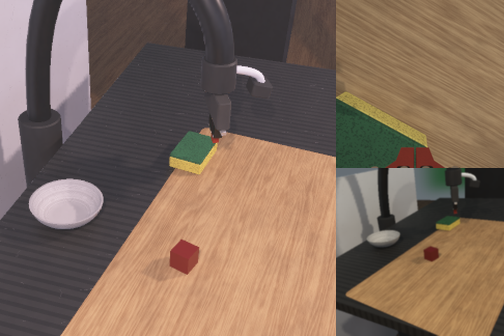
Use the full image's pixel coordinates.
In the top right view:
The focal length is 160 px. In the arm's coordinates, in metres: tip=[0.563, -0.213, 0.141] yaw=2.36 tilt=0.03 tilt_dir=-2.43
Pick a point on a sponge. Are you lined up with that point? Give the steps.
Sponge: at (359, 136)
Going straight down, the gripper lands at: (414, 112)
Error right in the picture ≈ -0.050 m
Error up in the picture ≈ -0.010 m
Picture right, in the arm's axes = (cos(yaw), sin(yaw)) = (cos(2.36), sin(2.36)) = (-0.710, 0.704)
Picture up, in the arm's axes = (-sin(yaw), cos(yaw)) = (-0.704, -0.710)
Move = error right · picture right + error up · picture up = -0.050 · (-0.710, 0.704) + (-0.010) · (-0.704, -0.710) = (0.043, -0.028) m
Goal = tip + move = (0.563, -0.213) + (0.043, -0.028) = (0.606, -0.241) m
Length of the move = √(0.043² + (-0.028)²) = 0.051 m
Lined up (within 0.02 m)? 0.051 ≥ 0.02, so no
